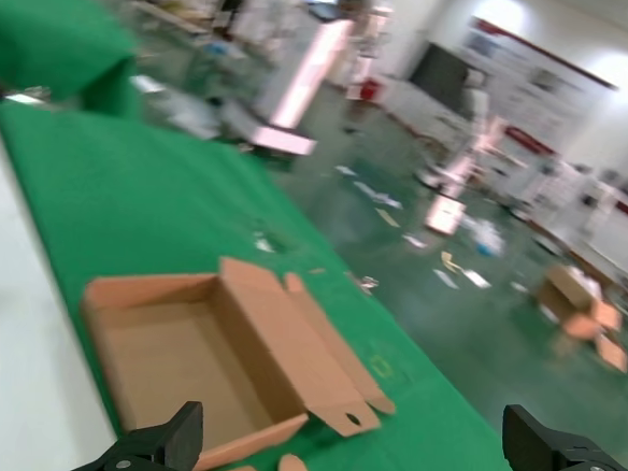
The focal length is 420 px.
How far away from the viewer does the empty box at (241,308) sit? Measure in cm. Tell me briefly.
Roughly 59 cm from the viewpoint.
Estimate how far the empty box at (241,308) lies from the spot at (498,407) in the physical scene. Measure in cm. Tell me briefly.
221 cm
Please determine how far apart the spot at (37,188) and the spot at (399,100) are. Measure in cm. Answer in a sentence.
I get 769 cm.
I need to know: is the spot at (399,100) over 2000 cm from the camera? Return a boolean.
false
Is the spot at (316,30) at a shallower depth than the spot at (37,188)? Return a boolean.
false
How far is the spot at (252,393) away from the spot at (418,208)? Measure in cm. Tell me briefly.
Best guess: 441 cm.
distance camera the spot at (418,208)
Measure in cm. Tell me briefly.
474 cm, roughly.
